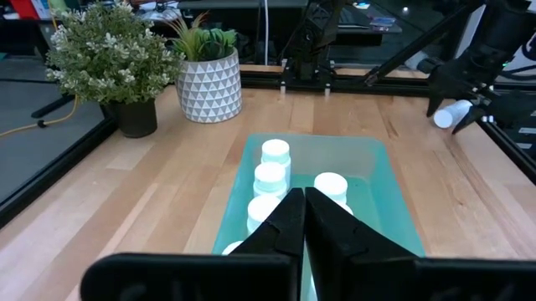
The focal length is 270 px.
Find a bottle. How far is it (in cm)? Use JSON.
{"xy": [269, 184], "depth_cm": 31.2}
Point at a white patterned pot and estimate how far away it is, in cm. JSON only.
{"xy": [209, 87], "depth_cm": 51.0}
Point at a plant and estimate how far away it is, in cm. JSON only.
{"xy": [110, 59], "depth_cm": 38.8}
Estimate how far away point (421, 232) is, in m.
0.336
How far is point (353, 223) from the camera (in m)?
0.073
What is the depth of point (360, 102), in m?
0.633
